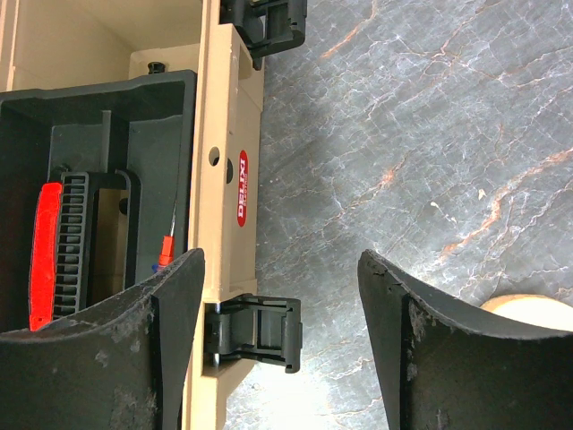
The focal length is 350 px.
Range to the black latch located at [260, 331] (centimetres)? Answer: 28 cm
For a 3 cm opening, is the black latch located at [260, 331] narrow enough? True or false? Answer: false
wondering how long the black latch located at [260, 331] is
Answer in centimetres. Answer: 7 cm
